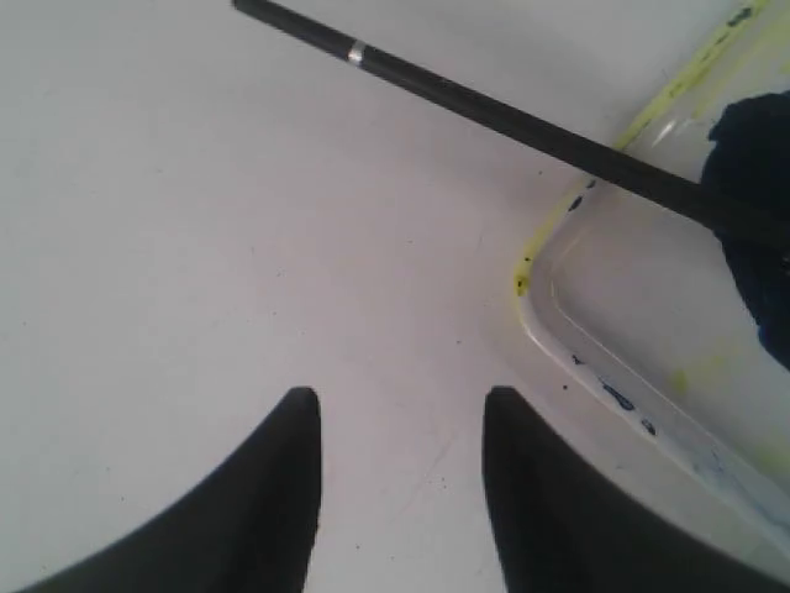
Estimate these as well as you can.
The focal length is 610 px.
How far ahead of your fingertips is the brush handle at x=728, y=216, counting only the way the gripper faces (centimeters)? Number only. 13.8
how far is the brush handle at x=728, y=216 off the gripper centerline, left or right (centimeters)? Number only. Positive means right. 13.4
